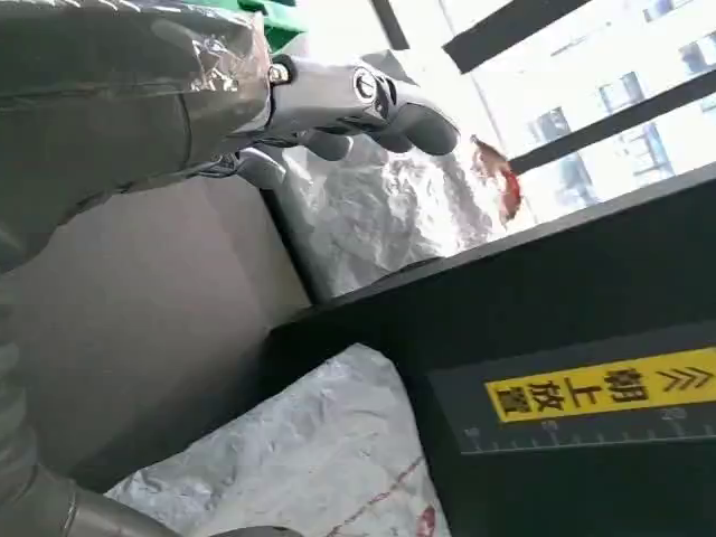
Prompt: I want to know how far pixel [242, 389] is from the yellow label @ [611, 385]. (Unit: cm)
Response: 18.9

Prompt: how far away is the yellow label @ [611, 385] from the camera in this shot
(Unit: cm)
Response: 21.6

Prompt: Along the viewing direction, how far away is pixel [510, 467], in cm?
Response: 25.3

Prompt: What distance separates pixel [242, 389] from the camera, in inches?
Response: 11.0

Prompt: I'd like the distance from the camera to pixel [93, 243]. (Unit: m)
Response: 0.233

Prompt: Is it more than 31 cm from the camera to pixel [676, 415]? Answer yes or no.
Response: No

